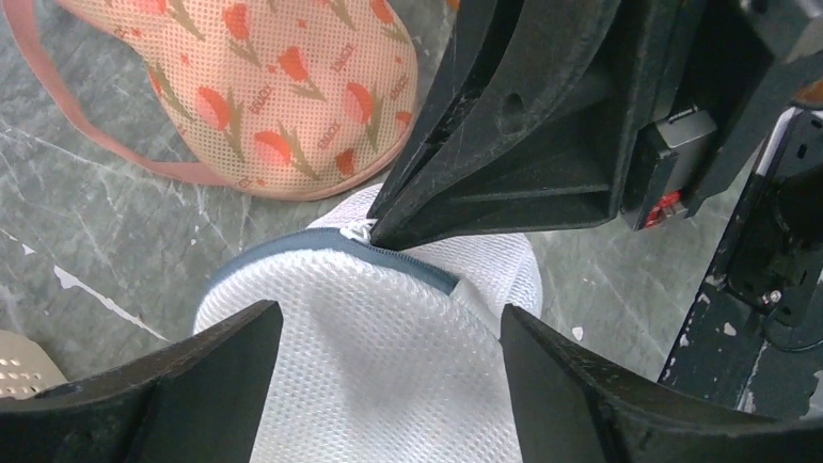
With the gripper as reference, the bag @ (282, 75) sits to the left.
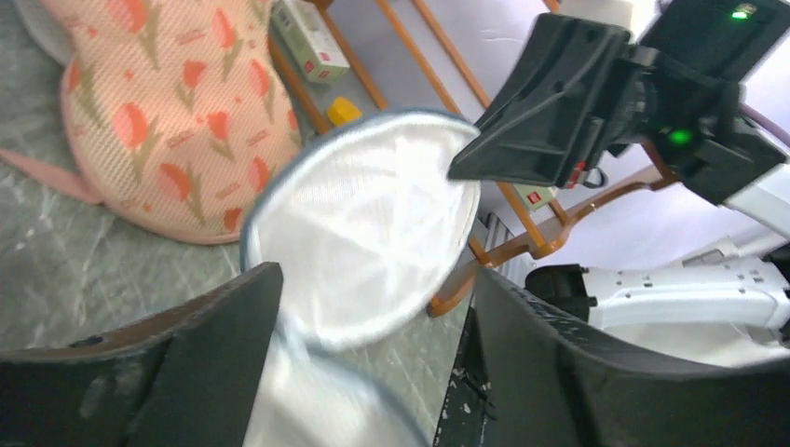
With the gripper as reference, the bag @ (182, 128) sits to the left.
